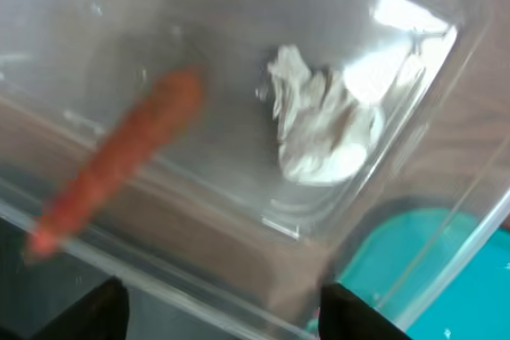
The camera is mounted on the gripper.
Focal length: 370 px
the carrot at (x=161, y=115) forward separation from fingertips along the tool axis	0.170 meters
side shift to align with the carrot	0.042 meters to the left
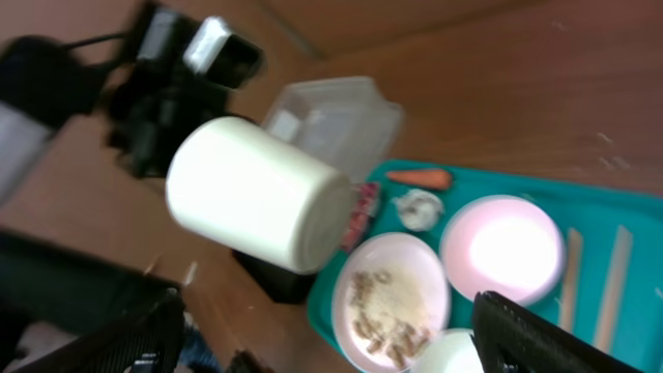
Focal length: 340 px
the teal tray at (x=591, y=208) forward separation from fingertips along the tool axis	0.239 meters
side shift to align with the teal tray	0.274 meters to the right
